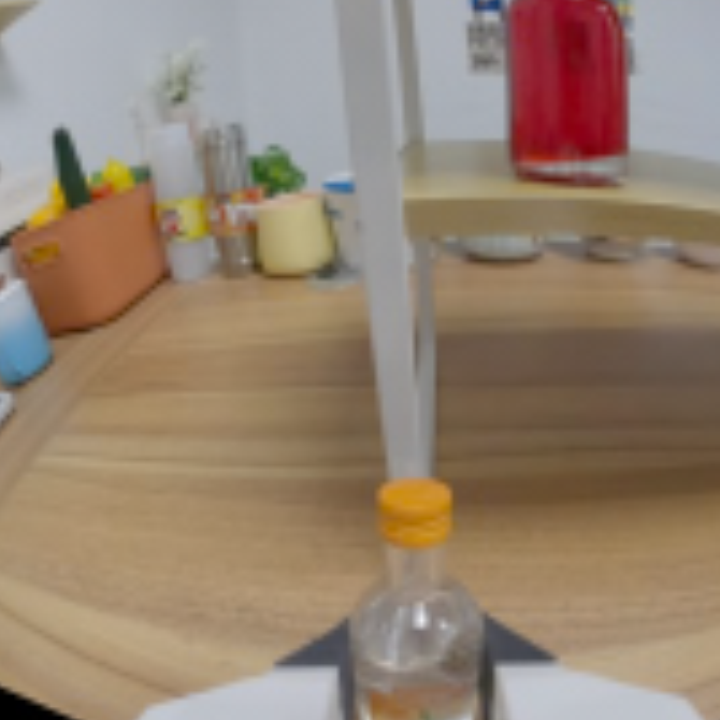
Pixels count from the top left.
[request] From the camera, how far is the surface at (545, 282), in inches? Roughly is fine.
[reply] 18 in.
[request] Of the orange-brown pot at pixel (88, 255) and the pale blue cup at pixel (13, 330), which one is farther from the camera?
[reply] The orange-brown pot.
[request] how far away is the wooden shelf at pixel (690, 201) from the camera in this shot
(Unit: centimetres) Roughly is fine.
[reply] 11 cm.
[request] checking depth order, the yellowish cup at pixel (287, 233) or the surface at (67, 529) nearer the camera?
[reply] The surface at (67, 529).
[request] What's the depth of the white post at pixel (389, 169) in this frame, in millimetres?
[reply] 108 mm.
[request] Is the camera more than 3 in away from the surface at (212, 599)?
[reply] Yes.
